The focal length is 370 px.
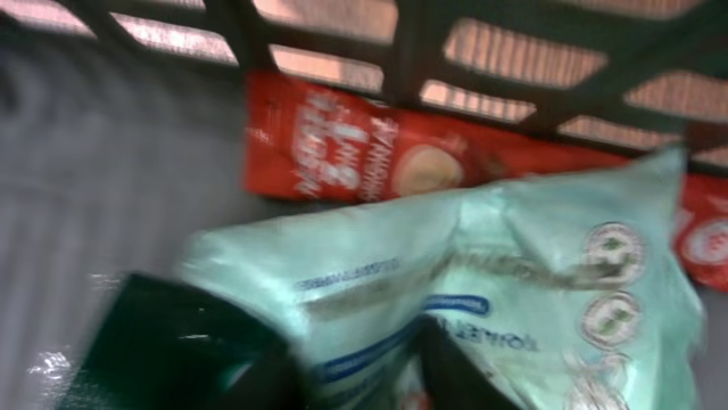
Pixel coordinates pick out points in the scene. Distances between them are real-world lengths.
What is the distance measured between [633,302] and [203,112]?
12.4 cm

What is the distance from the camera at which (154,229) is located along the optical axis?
11.4 cm

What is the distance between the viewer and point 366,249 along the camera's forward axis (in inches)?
3.17

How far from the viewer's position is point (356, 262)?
0.080 metres

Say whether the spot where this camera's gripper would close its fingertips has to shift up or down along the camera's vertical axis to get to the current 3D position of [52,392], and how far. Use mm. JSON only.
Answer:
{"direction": "down", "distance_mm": 25}

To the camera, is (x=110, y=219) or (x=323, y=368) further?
(x=110, y=219)

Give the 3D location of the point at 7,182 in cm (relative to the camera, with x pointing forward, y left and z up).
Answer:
(11.3, 11.1, 0.7)

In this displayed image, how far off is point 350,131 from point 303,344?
51 mm

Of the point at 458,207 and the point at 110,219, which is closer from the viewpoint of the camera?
the point at 458,207

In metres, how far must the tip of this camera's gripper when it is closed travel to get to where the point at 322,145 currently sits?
0.051

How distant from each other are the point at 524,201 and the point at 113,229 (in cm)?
12.0

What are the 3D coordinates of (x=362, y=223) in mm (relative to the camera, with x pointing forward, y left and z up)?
(83, 1, -4)

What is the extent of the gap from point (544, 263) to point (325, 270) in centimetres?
5.0

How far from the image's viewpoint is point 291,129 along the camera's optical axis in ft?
0.330

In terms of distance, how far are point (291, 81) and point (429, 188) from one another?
0.046 meters

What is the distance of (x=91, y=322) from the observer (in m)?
0.115

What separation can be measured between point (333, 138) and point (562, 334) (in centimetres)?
7.2

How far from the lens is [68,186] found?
0.114 m

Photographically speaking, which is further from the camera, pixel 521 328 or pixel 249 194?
pixel 249 194

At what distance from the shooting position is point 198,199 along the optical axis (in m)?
0.113

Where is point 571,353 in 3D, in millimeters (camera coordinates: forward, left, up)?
(83, -47, -34)

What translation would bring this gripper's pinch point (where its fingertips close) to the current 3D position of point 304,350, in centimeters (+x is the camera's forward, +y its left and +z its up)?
(-1.9, 1.2, 0.4)

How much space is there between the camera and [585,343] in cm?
8.4

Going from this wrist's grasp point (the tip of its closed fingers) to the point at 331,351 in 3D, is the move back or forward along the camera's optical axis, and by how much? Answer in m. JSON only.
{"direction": "back", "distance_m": 0.018}

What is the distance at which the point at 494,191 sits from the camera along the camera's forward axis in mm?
89
